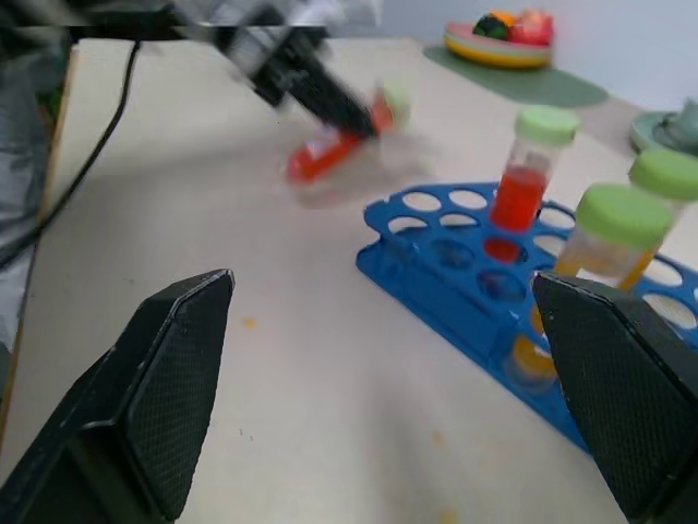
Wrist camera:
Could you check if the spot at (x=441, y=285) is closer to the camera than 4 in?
No
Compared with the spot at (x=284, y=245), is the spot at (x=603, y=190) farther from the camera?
No
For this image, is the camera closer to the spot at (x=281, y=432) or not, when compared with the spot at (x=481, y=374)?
Yes
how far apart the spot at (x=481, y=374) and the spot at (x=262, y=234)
7.2 in
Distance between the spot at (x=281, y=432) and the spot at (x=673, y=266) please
10.3 in
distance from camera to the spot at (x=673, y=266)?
10.7 in
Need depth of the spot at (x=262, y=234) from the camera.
12.8 in
